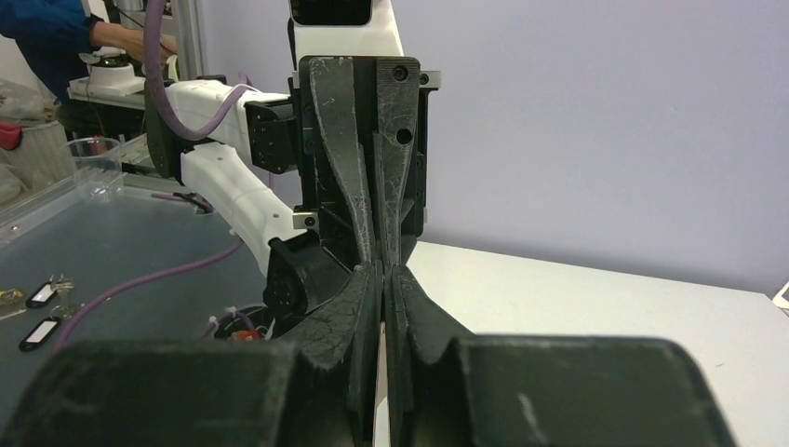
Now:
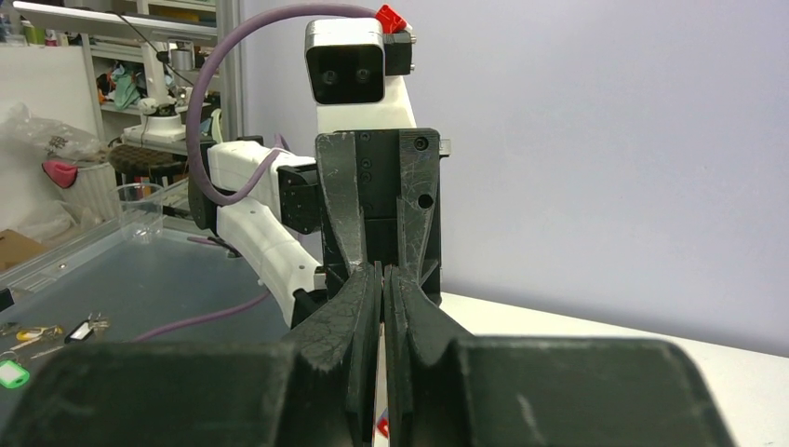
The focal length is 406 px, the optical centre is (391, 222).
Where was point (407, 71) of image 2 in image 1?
moved
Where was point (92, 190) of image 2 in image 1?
[41, 152]
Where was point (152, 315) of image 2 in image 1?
[119, 274]
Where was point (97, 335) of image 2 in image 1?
[61, 297]
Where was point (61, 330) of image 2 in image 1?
[21, 293]
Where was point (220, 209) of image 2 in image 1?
[184, 155]
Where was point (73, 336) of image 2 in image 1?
[34, 299]
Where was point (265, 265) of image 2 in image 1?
[237, 215]
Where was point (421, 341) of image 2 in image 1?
on the gripper
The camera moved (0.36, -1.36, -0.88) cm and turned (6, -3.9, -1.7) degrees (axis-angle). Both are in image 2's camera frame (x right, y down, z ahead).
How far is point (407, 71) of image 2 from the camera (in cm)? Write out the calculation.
In image 1: it moved, so can't triangulate
Depth ≈ 22.3 cm
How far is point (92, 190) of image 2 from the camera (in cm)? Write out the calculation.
In image 1: (41, 152)
Lens distortion: small
With the camera's turn undone = (41, 152) rotated by (-6, 3.9, 1.7) degrees = (92, 188)
Parallax in y = 188 - 190 = -2 px, too small to triangulate
Depth ≈ 220.7 cm
